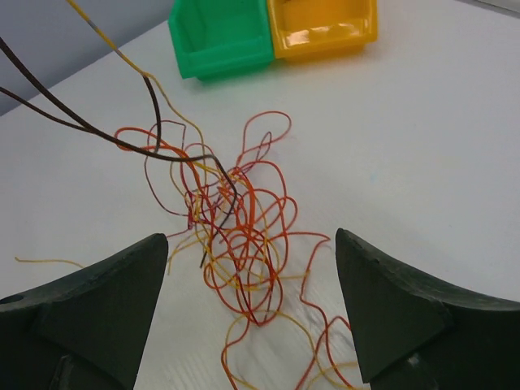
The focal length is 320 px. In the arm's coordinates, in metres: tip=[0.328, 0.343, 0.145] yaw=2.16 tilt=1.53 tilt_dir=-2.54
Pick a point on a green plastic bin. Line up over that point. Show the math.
Green plastic bin: pixel (221, 36)
Where the gripper would land: (287, 318)
Gap right in the image: about -0.075 m
Gap up in the image: about 0.408 m
Image right, in the arm's axes = (cos(yaw), sin(yaw)) = (cos(2.16), sin(2.16)) = (-0.556, 0.831)
Image up, in the arm's axes = (-sin(yaw), cos(yaw)) = (-0.831, -0.556)
Move = gap right * image right + gap up * image up = -0.075 * (-0.556, 0.831) + 0.408 * (-0.831, -0.556) = (-0.297, -0.289) m
New position = tip + move = (0.328, 0.343) + (-0.297, -0.289) = (0.031, 0.054) m
Distance to move = sqrt((-0.297)^2 + (-0.289)^2) = 0.414 m
Lined up before moving (within 0.02 m)? 0.414 >= 0.02, so no
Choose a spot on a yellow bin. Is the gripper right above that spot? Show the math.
Yellow bin: pixel (309, 28)
Where the gripper would land: (287, 318)
Gap right in the image: about 0.052 m
Gap up in the image: about 0.306 m
Image right, in the arm's axes = (cos(yaw), sin(yaw)) = (cos(2.16), sin(2.16)) = (-0.556, 0.831)
Image up, in the arm's axes = (-sin(yaw), cos(yaw)) = (-0.831, -0.556)
Move = gap right * image right + gap up * image up = 0.052 * (-0.556, 0.831) + 0.306 * (-0.831, -0.556) = (-0.283, -0.127) m
New position = tip + move = (0.328, 0.343) + (-0.283, -0.127) = (0.045, 0.216) m
Distance to move = sqrt((-0.283)^2 + (-0.127)^2) = 0.310 m
Lined up (within 0.02 m)? 0.310 >= 0.02, so no
